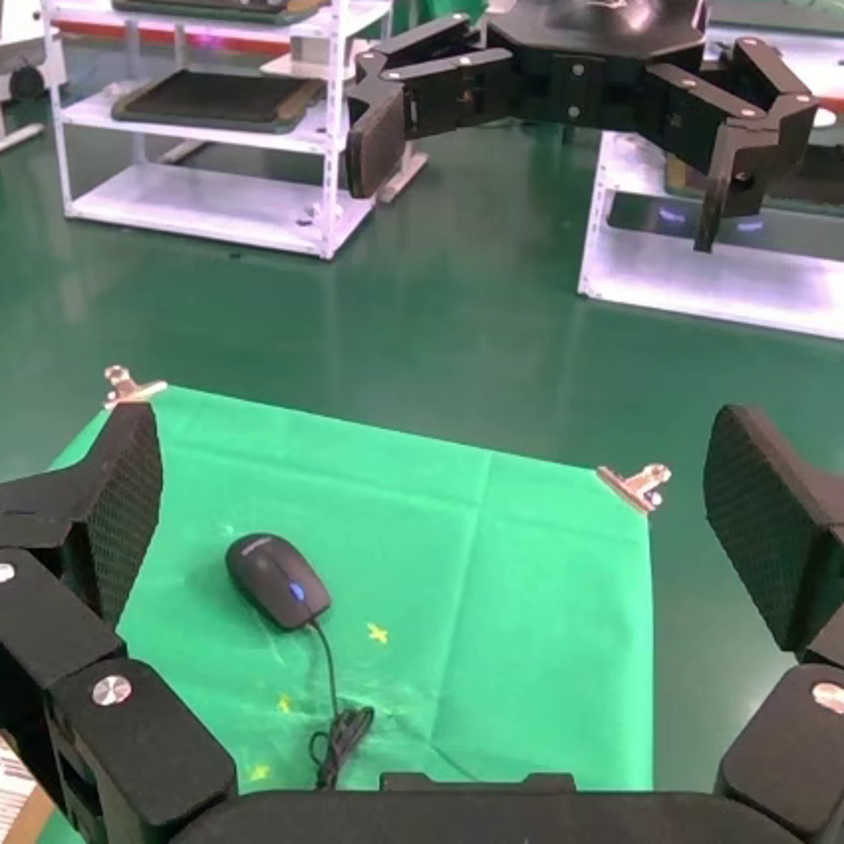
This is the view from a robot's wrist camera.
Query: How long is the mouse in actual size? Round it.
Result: The estimate for the length of the mouse is 9 centimeters.
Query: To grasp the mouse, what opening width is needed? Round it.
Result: Measured across, the mouse comes to 6 centimeters.
